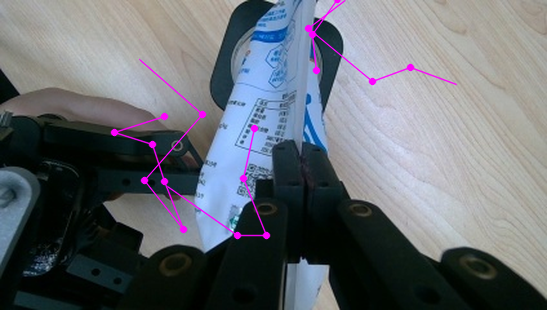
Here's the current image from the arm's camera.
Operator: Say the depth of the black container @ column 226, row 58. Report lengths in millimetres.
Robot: 173
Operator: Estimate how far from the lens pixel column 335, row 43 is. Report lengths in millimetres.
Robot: 174
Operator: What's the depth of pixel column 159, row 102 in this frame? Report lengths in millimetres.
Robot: 253
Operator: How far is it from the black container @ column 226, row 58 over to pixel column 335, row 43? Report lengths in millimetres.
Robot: 69
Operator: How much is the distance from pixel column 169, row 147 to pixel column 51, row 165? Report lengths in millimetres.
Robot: 51
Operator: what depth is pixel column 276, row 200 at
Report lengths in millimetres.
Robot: 76
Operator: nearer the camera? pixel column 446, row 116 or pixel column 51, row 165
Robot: pixel column 51, row 165
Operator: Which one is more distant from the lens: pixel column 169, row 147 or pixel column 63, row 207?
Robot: pixel column 169, row 147
